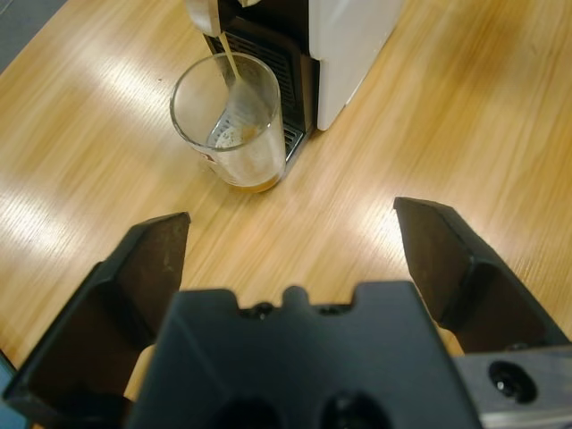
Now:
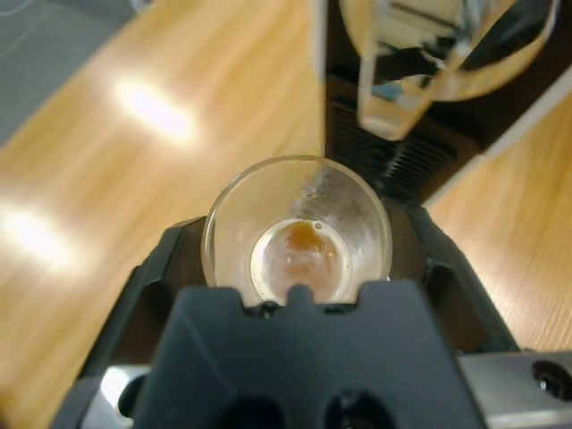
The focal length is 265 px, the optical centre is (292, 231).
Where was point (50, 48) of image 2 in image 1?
[27, 26]
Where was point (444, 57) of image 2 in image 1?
out of view
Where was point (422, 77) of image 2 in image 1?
out of view
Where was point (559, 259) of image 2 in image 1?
[441, 164]
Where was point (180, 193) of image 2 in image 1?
[123, 128]
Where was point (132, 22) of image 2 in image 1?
out of view
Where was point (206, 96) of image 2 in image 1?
[143, 44]
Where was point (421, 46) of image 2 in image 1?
out of view
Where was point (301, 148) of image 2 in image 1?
hidden
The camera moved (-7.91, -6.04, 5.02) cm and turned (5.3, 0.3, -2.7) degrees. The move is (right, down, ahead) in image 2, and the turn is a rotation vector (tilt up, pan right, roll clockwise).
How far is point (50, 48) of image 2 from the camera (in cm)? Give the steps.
In image 1: (27, 26)
Lens distortion: too large to triangulate
Depth ≈ 140.5 cm
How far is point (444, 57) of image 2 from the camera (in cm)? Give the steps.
In image 1: out of view, so can't triangulate
Depth ≈ 8.0 cm
